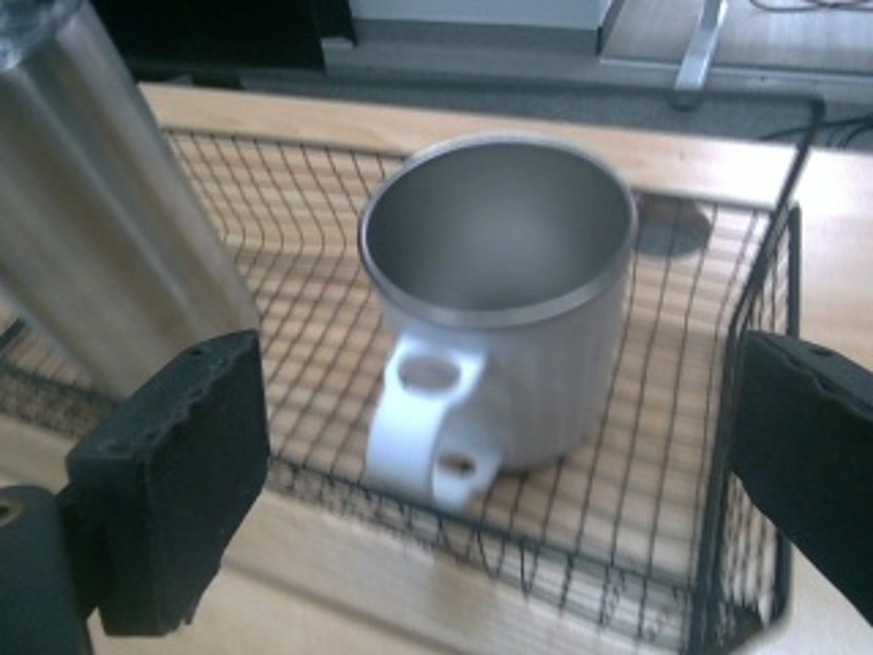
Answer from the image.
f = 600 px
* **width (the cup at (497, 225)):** 0.073m
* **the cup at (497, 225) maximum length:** 0.126m
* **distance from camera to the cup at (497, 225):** 0.231m
